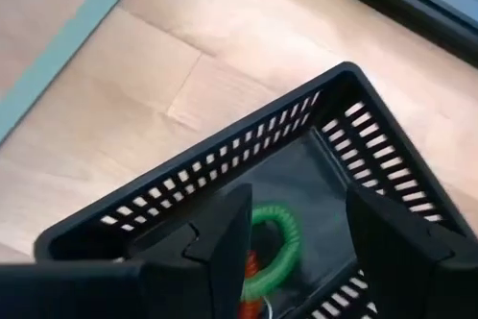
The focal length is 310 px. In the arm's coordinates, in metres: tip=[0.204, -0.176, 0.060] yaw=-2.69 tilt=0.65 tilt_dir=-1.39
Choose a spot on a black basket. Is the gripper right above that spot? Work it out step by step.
Black basket: at (323, 140)
Going straight down, the gripper lands at: (268, 209)
Error right in the image ≈ 0.036 m
Error up in the image ≈ 0.044 m
Image right, in the arm's axes = (cos(yaw), sin(yaw)) = (cos(-2.69), sin(-2.69)) = (-0.900, -0.436)
Image up, in the arm's axes = (-sin(yaw), cos(yaw)) = (0.436, -0.900)
Move = error right × image right + error up × image up = 0.036 × (-0.900, -0.436) + 0.044 × (0.436, -0.900) = (-0.013, -0.055) m
Goal = tip + move = (0.204, -0.176) + (-0.013, -0.055) = (0.191, -0.231) m
Distance to move = √((-0.013)² + (-0.055)²) = 0.057 m
Lined up (within 0.02 m)? 0.057 ≥ 0.02, so no
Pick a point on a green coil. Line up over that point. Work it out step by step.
Green coil: at (259, 285)
Going straight down, the gripper lands at: (268, 209)
Error right in the image ≈ -0.006 m
Error up in the image ≈ -0.037 m
Image right, in the arm's axes = (cos(yaw), sin(yaw)) = (cos(-2.69), sin(-2.69)) = (-0.900, -0.436)
Image up, in the arm's axes = (-sin(yaw), cos(yaw)) = (0.436, -0.900)
Move = error right × image right + error up × image up = -0.006 × (-0.900, -0.436) + (-0.037) × (0.436, -0.900) = (-0.011, 0.036) m
Goal = tip + move = (0.204, -0.176) + (-0.011, 0.036) = (0.193, -0.140) m
Distance to move = √((-0.011)² + 0.036²) = 0.038 m
Lined up before moving (within 0.02 m)? 0.038 ≥ 0.02, so no
